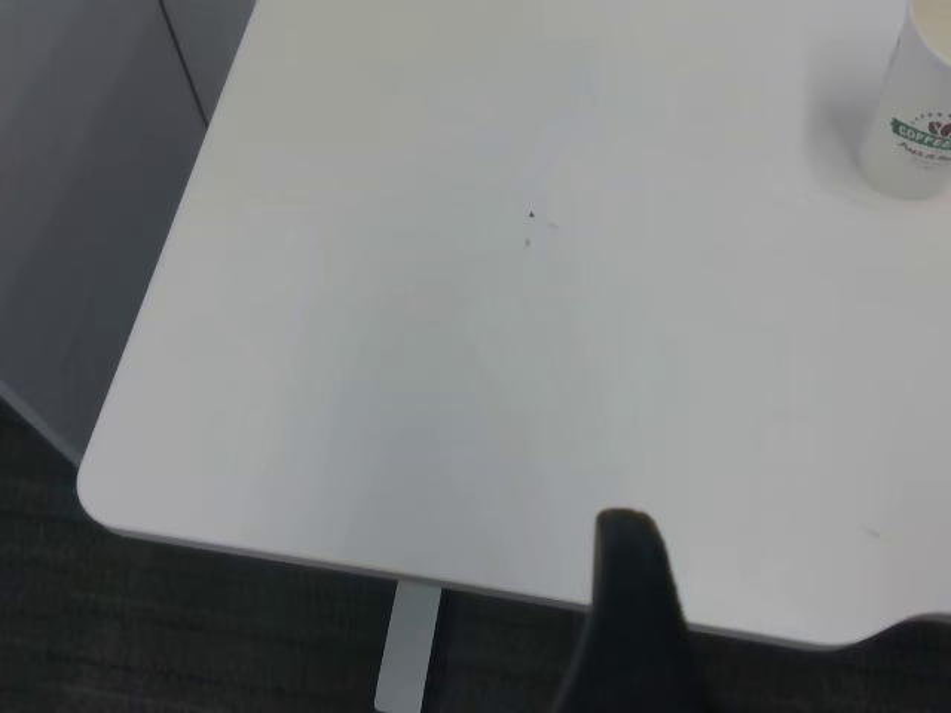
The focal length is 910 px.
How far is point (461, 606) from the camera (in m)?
1.237
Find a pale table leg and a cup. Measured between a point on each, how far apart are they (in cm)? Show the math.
Pale table leg: pixel (401, 684), depth ≈ 116.2 cm
Cup: pixel (907, 149), depth ≈ 53.9 cm
Difference in the image plane ≈ 63.8 cm
Depth difference = 116.2 - 53.9 = 62.3 cm
Straight-line distance = √(difference in the image plane² + depth difference²) = √(63.8² + 62.3²) = 89.2 cm
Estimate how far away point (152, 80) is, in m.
0.977
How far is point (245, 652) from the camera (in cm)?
120.7
